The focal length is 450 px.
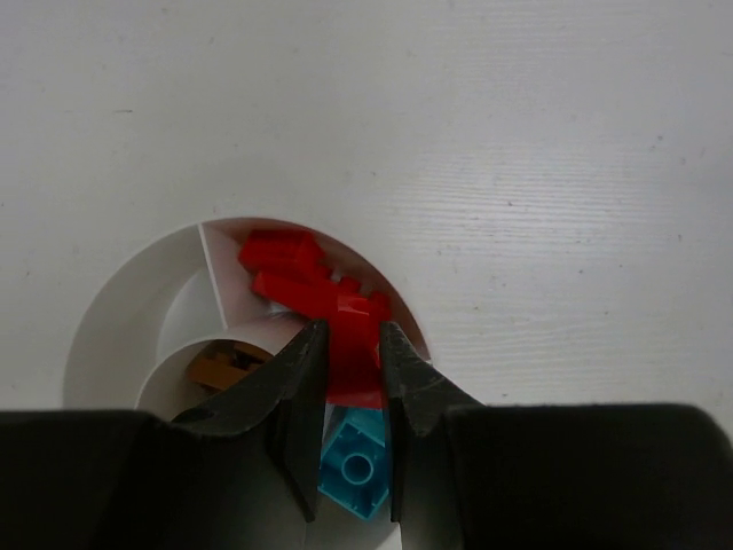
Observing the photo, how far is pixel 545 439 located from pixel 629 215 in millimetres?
270

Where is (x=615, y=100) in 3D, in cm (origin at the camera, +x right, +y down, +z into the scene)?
(14.4, -10.6, 25.9)

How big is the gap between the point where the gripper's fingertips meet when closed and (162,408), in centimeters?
7.5

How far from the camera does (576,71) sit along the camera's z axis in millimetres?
259

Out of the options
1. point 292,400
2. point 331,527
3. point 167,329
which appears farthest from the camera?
point 167,329

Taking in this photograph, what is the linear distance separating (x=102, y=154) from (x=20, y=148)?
50 mm

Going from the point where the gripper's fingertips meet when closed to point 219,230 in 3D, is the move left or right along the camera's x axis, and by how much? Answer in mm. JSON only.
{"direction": "left", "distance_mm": 56}

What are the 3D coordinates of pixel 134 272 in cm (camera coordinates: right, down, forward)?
(-9.9, -0.4, 18.7)

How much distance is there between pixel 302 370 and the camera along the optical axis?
0.103 meters

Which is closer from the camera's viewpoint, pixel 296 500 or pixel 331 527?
pixel 296 500

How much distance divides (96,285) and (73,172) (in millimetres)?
69

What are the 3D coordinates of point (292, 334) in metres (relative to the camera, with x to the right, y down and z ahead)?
(-0.031, 0.021, 0.181)

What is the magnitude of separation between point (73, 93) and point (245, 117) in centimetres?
10.5

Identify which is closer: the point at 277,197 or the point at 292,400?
the point at 292,400

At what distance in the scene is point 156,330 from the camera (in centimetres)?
24.2

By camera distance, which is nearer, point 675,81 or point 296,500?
point 296,500

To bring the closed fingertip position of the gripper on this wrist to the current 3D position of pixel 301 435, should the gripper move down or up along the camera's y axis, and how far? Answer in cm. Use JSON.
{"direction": "down", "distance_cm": 2.0}

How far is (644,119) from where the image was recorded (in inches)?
10.17

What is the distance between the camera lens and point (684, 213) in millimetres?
258

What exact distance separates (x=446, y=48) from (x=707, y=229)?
0.185 metres

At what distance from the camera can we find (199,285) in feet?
0.823

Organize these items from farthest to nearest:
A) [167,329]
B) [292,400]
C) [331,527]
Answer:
[167,329]
[331,527]
[292,400]

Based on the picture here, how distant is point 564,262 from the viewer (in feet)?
0.852

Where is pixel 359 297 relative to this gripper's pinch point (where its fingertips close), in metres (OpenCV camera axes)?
(0.001, -0.009, 0.041)

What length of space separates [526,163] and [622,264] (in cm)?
8.1

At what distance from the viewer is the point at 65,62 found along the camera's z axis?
266 mm

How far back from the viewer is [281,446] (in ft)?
0.269
